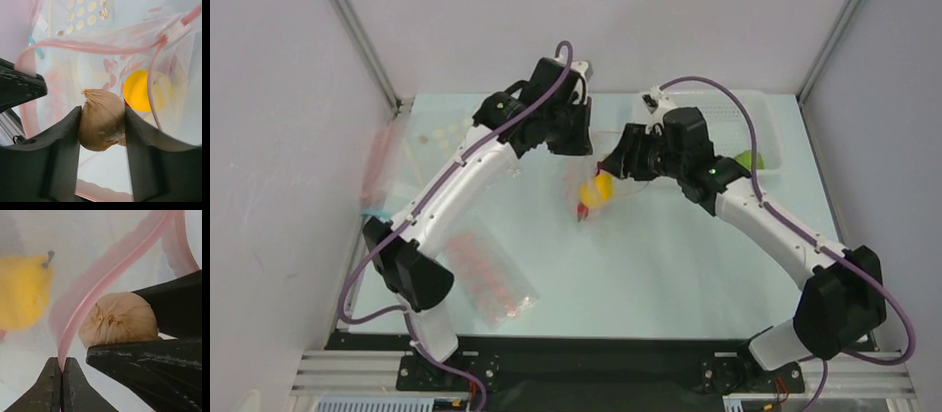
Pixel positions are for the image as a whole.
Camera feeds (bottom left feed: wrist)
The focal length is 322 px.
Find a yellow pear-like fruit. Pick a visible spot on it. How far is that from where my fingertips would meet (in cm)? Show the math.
Where the fingertips would meet: pixel (59, 360), depth ≈ 14.9 cm
Yellow pear-like fruit: pixel (11, 291), depth ≈ 33.7 cm
Ahead = object depth − fingertip depth = 33.7 − 14.9 = 18.8 cm
Right of the fingertips ≈ -5.2 cm
Down from the fingertips ≈ -5.0 cm
Straight-line distance = √(ahead² + right² + down²) = √(18.8² + (-5.2)² + (-5.0)²) = 20.1 cm
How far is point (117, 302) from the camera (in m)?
0.170
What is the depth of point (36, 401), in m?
0.091
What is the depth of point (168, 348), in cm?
14.7
